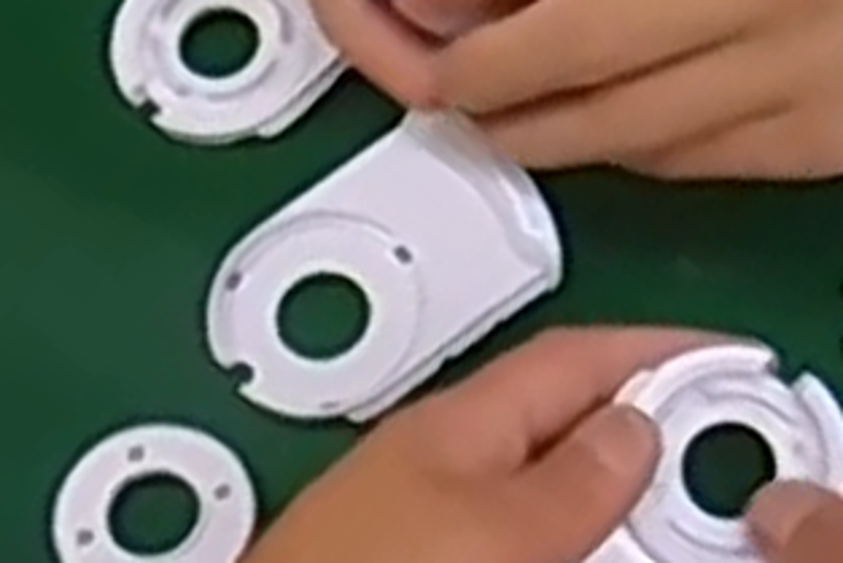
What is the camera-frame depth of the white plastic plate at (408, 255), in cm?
50.1
